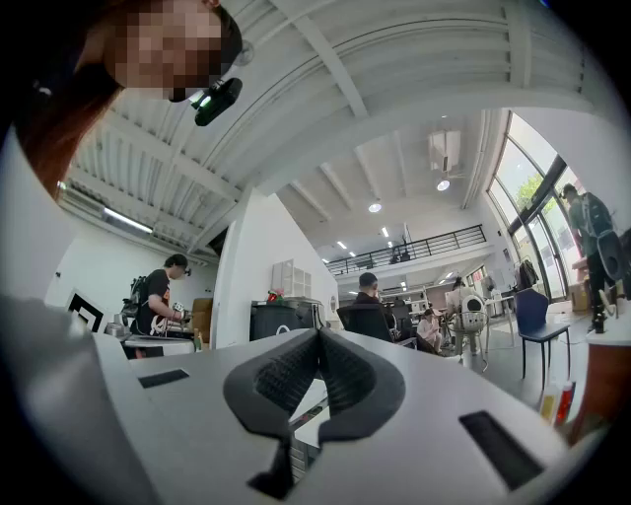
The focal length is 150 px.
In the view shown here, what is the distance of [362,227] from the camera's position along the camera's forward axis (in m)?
6.949

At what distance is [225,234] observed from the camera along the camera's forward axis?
2.946 meters

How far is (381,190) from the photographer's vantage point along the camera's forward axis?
5938mm

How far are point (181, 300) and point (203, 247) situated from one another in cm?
156.0

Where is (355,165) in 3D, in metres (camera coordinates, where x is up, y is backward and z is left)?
(3.333, -5.044, -1.429)

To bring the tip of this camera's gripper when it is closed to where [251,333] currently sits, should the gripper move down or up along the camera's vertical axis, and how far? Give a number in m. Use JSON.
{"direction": "down", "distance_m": 0.770}

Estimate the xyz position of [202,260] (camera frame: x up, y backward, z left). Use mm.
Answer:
(-186, -3502, 3126)

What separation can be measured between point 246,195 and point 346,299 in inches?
255.22

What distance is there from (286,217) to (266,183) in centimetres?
205.4

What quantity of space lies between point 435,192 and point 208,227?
8264 mm

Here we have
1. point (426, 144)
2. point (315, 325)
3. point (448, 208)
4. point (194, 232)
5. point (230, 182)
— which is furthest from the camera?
point (448, 208)

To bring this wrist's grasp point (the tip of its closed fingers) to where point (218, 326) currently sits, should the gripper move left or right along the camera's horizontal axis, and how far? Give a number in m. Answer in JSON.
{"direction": "left", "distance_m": 0.970}

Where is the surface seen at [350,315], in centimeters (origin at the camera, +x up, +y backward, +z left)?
(-53.1, -123.3, -28.9)

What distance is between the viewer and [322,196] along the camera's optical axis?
21.502 ft

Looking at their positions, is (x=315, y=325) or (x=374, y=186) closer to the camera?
(x=315, y=325)

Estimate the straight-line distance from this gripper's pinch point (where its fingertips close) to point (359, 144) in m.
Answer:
1.698

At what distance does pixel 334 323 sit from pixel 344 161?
5504 mm

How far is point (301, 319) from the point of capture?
128.0cm

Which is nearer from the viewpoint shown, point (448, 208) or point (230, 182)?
point (230, 182)

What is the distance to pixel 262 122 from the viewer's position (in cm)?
124.3

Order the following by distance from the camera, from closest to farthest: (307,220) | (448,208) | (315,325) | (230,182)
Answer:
(315,325), (230,182), (448,208), (307,220)

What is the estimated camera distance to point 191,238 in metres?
3.275

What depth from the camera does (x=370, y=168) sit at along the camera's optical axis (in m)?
5.027

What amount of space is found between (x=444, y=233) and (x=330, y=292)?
5.265m

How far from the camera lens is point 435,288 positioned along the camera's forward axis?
5.472 m

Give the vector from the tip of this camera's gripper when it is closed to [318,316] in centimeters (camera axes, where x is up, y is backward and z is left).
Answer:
(-60.1, -140.3, -2.5)

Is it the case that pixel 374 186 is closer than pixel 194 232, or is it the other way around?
pixel 194 232
